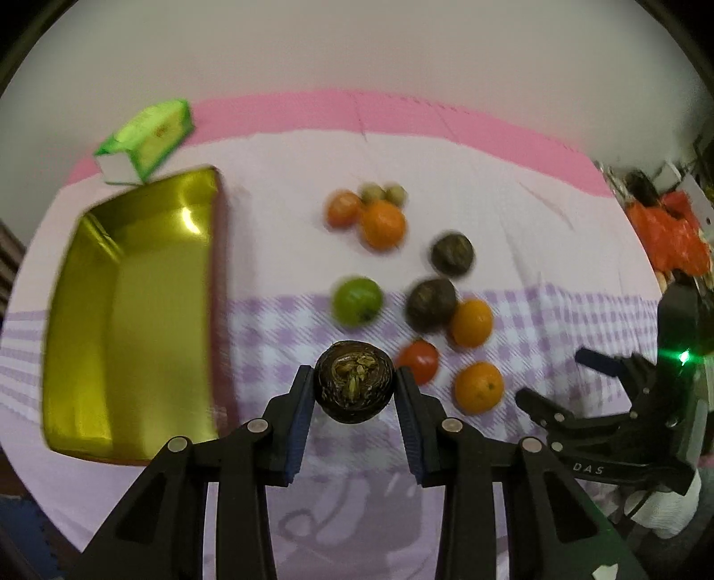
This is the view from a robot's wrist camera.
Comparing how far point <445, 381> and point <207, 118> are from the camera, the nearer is point <445, 381>.
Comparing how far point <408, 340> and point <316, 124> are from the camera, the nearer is point <408, 340>.
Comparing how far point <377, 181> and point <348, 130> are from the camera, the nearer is point <377, 181>.
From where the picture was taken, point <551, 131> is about 0.431 meters away.
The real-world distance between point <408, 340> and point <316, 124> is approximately 0.318 meters.
